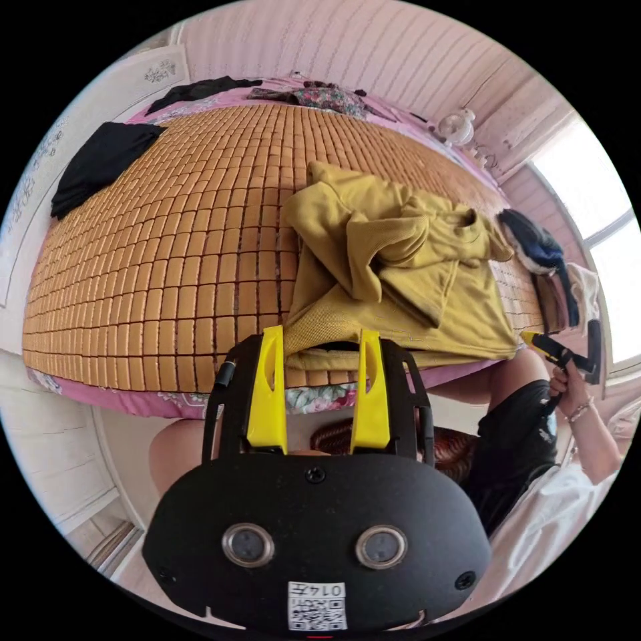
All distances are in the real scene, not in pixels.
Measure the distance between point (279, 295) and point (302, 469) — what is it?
0.178 m

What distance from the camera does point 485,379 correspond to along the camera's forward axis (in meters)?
0.382

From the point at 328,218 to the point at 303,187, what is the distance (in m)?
0.124

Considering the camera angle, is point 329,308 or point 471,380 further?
point 471,380

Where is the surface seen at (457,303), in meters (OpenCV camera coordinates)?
(0.215, -0.037, 0.258)

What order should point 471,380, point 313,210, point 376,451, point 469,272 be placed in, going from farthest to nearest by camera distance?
point 471,380
point 469,272
point 313,210
point 376,451

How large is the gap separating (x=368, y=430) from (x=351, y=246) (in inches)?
6.30

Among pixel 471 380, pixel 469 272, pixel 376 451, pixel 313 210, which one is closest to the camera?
pixel 376 451

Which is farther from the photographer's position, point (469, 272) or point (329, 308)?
point (469, 272)

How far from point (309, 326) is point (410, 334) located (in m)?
0.132

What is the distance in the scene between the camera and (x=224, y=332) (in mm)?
179

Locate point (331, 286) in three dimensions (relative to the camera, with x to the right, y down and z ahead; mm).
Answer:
(8, -44, 205)

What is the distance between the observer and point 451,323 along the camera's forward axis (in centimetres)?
24.4

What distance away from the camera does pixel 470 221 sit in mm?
266

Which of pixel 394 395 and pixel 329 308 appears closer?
pixel 394 395

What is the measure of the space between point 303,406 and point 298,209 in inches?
8.42

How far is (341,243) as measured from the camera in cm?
18.7

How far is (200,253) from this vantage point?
19.0 cm

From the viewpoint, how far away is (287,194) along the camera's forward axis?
0.235m

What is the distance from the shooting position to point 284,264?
0.691 ft

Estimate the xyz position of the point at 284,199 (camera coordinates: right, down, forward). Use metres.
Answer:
(-0.056, -0.180, 0.231)

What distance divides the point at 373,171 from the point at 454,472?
1.976 feet

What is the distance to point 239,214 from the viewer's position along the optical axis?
0.692ft
